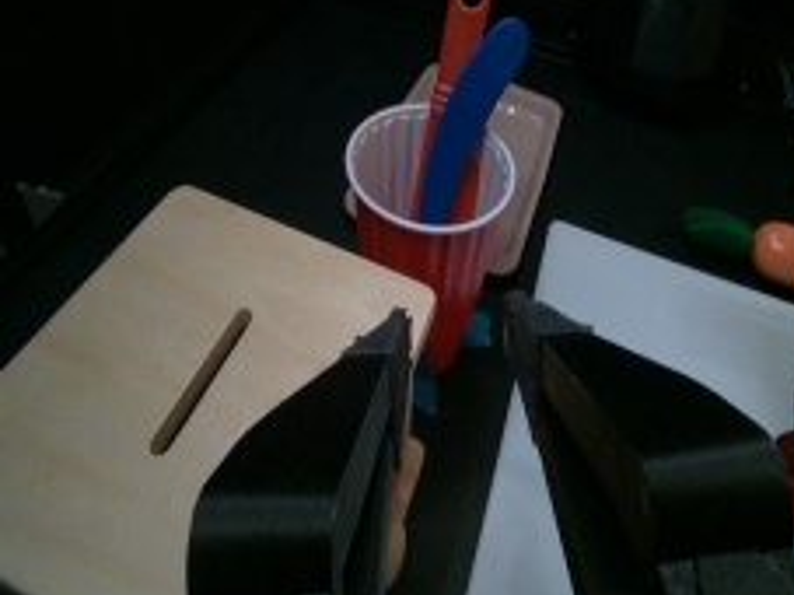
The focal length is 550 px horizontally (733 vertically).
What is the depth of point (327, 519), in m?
0.070
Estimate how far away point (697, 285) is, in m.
0.431
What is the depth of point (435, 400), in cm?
35.0
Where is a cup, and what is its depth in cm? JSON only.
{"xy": [383, 152], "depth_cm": 35.0}
